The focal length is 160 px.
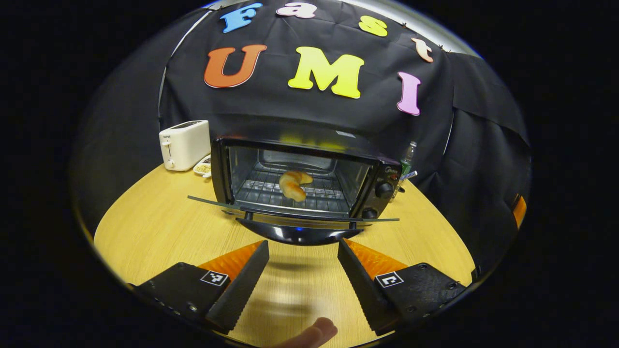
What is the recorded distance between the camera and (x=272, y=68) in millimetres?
513

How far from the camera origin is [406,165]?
513 millimetres

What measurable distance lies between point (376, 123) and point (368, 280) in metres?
0.738

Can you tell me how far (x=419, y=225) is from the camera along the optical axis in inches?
13.30

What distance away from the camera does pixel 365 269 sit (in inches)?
3.35

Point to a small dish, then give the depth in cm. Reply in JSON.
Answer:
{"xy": [204, 166], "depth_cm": 42.2}

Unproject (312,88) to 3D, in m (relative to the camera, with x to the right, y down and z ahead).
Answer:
(0.024, -0.438, 0.571)

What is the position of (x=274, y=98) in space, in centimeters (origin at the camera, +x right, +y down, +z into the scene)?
(-13.9, -38.7, 57.8)

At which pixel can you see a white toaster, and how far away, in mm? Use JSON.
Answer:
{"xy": [184, 144], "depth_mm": 354}

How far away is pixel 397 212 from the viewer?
390 mm

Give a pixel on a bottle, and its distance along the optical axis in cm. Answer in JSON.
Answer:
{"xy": [407, 157], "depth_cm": 51.3}

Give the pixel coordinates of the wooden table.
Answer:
(145,232)

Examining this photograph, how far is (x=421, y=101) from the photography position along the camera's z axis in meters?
0.567

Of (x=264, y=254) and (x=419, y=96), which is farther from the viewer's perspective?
(x=419, y=96)

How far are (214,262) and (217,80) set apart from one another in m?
0.793

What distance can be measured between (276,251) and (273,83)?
69.2cm

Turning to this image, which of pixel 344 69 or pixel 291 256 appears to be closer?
pixel 291 256

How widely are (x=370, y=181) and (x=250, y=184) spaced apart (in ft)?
0.827

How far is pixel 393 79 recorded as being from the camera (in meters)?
0.531

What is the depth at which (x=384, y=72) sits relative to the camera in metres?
0.521

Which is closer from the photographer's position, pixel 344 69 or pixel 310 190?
pixel 310 190

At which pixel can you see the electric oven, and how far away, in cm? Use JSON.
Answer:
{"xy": [302, 179], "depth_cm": 34.1}
